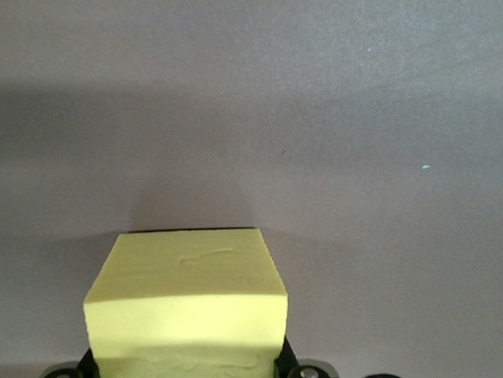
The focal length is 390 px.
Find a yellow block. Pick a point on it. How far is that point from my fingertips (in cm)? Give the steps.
Where the fingertips would meet: at (193, 336), depth ≈ 16.4 cm
Yellow block: at (186, 306), depth ≈ 11.4 cm
Forward = object depth − fingertip depth = 11.4 − 16.4 = -5.0 cm
Right of the fingertips ≈ 0.1 cm
Down from the fingertips ≈ -2.7 cm
Straight-line distance = √(forward² + right² + down²) = √((-5.0)² + 0.1² + (-2.7)²) = 5.7 cm
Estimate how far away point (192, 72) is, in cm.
15.7
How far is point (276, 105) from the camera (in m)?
0.16
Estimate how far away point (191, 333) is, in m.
0.12
